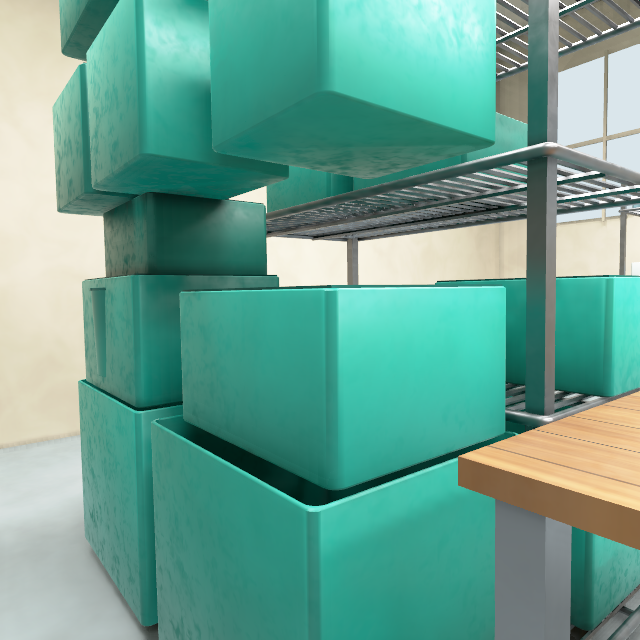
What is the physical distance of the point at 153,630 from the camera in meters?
1.459

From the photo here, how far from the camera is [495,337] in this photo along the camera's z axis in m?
1.025

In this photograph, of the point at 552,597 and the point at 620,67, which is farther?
the point at 620,67

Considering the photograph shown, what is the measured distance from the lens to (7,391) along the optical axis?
3237mm

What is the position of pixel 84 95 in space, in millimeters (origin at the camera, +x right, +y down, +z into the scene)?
(-697, -664, 1456)

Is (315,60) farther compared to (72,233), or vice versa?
(72,233)

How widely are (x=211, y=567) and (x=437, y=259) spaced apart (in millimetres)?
5325

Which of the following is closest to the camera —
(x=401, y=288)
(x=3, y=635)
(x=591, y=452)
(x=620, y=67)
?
(x=591, y=452)

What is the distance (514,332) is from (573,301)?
186 mm

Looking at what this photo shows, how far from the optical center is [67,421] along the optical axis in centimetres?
346.7

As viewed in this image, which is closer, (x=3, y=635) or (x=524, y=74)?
(x=3, y=635)

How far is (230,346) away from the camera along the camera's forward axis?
3.300 ft

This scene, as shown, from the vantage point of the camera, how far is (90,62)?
1356 millimetres

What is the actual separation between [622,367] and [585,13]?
6.236 metres

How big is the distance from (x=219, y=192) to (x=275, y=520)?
1.016 m

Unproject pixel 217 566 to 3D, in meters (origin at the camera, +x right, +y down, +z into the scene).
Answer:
(-0.206, 0.495, 0.988)

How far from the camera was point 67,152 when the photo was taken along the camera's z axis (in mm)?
1623

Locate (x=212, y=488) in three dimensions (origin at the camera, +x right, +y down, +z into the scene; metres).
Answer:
(-0.216, 0.339, 0.989)

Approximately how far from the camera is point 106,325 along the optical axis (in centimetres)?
161.0

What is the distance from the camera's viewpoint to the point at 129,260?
1.612 metres

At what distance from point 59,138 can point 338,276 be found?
3443 millimetres

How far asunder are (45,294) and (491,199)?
3005 millimetres

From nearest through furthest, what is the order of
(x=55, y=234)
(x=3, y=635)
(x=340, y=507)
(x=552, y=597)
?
1. (x=552, y=597)
2. (x=340, y=507)
3. (x=3, y=635)
4. (x=55, y=234)
